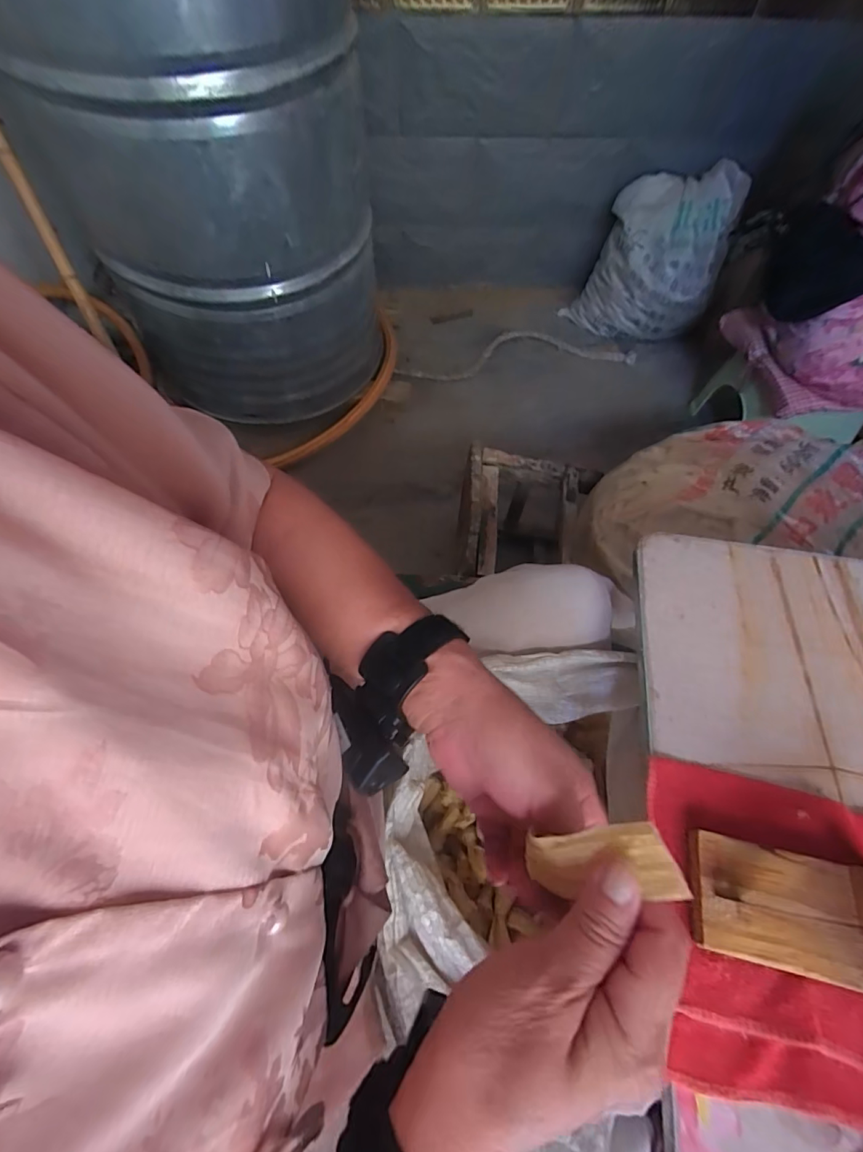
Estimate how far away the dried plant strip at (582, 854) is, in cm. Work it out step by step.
Endpoints: (525, 861), (676, 863)
Real span ≈ 6.6 cm
Apparent span = sqrt((676 - 525)^2 + (863 - 861)^2) = 151 px
Focal length ≈ 470 px
Depth = focal length * real span / apparent span = 470 * 6.6 / 151 = 20.5 cm
